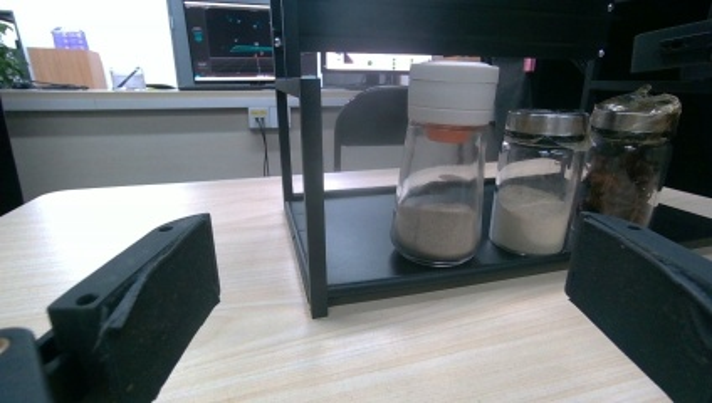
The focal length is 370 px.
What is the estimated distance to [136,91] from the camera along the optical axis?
139.4 centimetres

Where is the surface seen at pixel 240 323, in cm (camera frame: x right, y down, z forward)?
(-8.4, 8.7, 26.4)

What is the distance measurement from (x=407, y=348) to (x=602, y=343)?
13.1cm

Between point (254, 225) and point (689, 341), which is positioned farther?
point (254, 225)

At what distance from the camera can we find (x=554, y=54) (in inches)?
16.73

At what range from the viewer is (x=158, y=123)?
146.4cm

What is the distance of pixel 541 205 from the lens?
1.079 feet

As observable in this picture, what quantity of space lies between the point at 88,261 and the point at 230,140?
4.204 feet

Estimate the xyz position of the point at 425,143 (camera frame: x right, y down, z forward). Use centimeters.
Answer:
(5.8, -5.0, 30.6)

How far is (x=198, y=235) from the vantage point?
3.41 inches

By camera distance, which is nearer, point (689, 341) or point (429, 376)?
point (689, 341)

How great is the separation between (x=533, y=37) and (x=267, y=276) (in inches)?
15.22

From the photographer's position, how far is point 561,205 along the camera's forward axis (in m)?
0.331

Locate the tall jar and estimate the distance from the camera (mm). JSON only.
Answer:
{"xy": [442, 168], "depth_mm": 306}

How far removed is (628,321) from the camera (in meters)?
0.075

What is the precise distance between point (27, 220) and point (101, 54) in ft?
11.692

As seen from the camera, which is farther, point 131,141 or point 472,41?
point 131,141

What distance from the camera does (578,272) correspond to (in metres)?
0.091
